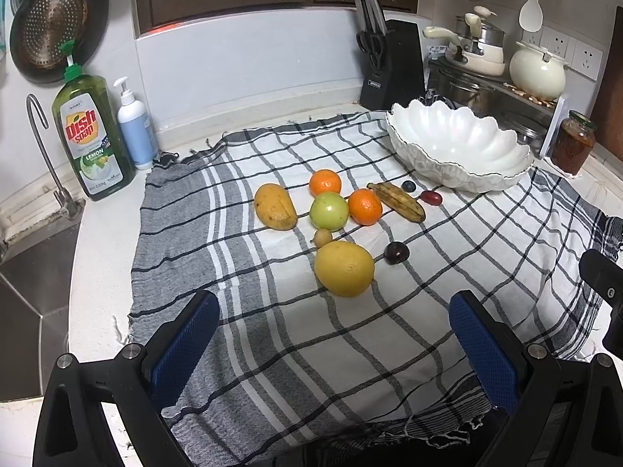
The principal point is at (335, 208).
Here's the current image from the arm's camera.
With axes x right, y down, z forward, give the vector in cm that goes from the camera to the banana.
7.6, -2.6, 38.2
